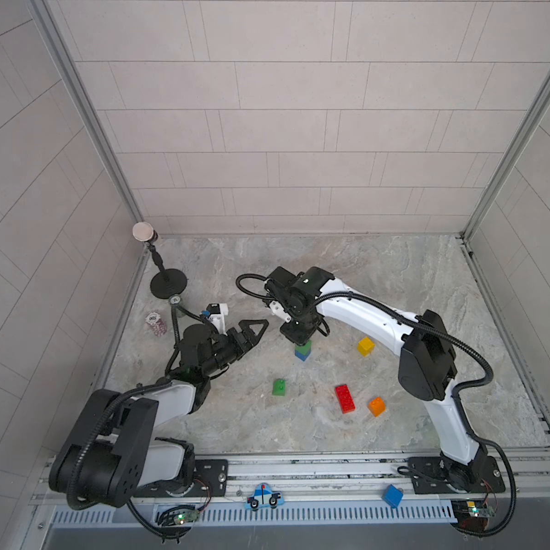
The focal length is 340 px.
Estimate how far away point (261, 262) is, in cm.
113.6
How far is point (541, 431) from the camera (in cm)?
80.1
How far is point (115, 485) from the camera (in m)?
0.407
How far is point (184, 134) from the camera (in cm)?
95.6
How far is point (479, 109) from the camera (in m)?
0.905
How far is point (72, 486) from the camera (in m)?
0.401
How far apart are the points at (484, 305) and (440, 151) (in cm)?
48.7
